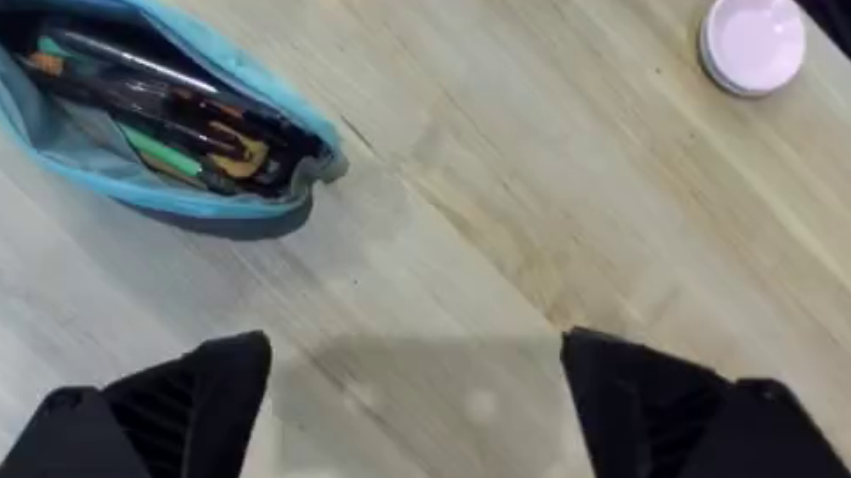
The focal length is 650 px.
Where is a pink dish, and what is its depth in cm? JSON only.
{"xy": [751, 37], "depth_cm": 46.9}
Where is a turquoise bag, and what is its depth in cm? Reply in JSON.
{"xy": [48, 126], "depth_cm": 35.6}
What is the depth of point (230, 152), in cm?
39.9
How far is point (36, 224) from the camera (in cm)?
41.5
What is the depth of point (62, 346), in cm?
41.5
